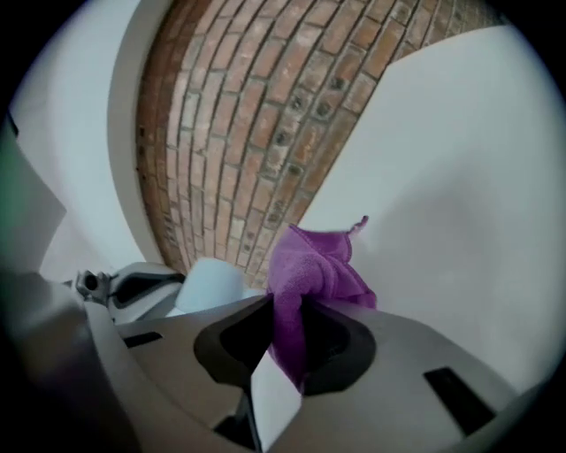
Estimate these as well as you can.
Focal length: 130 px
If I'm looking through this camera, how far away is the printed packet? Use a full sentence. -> I can't spot any printed packet.
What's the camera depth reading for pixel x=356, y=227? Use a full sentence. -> The depth of pixel x=356, y=227 is 19 cm.
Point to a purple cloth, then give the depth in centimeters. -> x=311, y=265, 10 cm
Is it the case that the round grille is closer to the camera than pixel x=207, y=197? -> I can't tell, because I don't see any round grille.
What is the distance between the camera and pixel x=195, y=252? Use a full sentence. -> The z-distance from the camera to pixel x=195, y=252 is 63 cm.
